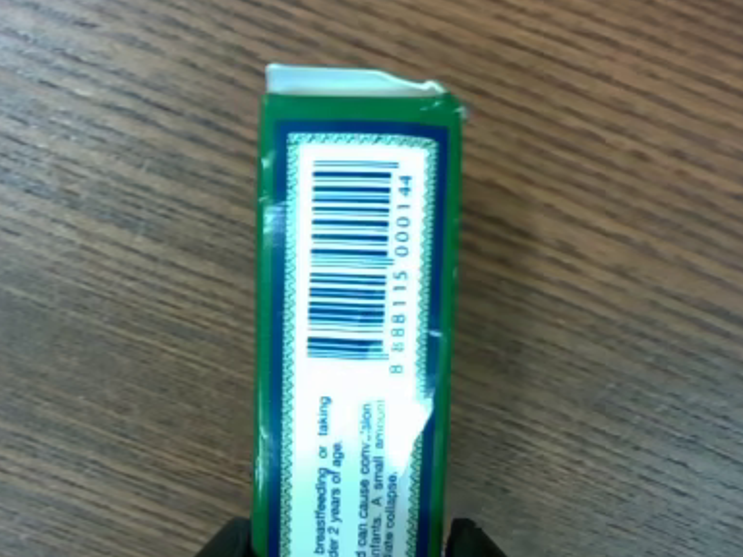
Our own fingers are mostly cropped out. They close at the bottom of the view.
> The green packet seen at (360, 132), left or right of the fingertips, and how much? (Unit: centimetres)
Right by 0.1 centimeters
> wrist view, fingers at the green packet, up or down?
Up
